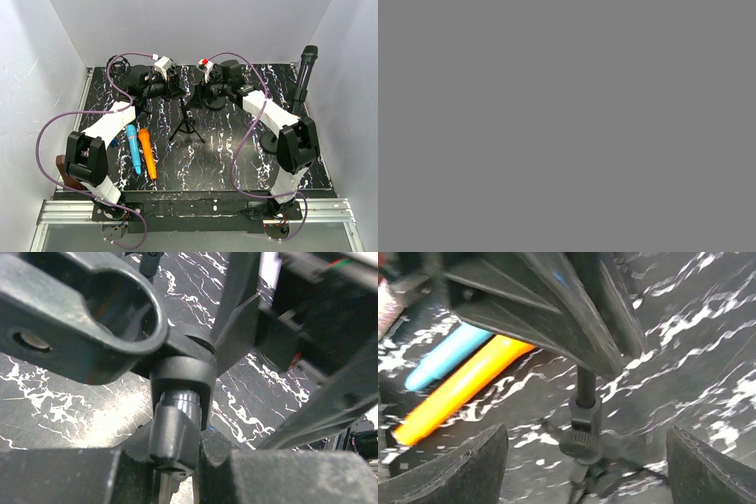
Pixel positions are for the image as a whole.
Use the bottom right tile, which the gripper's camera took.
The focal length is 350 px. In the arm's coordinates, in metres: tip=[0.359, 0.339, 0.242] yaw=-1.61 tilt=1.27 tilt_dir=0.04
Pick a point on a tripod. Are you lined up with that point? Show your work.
Tripod: at (584, 437)
Spot straight below the gripper: (643, 490)
Offset right in the image ≈ -0.012 m
Offset up in the image ≈ 0.011 m
Image right, in the arm's axes = (cos(yaw), sin(yaw)) = (cos(-1.61), sin(-1.61)) = (-0.039, -0.999)
Image up, in the arm's axes = (-sin(yaw), cos(yaw)) = (0.999, -0.039)
Move = offset right · image right + offset up · image up = -0.012 · (-0.039, -0.999) + 0.011 · (0.999, -0.039) = (0.011, 0.012) m
New position = tip + move = (0.359, 0.339) + (0.011, 0.012) = (0.370, 0.351) m
Length of the move = √(0.011² + 0.012²) = 0.016 m
Lined up (within 0.02 m)? 0.016 < 0.02, so yes
